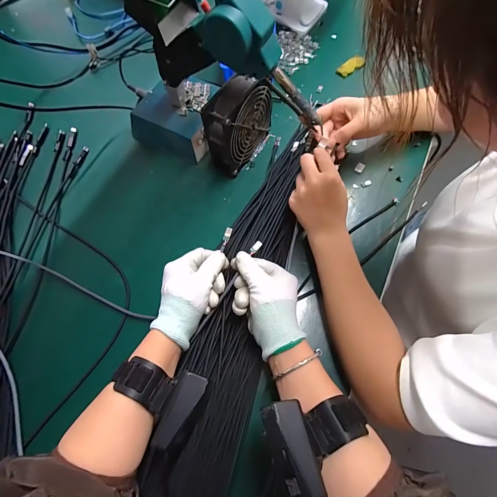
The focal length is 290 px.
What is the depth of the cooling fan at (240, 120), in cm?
44.1
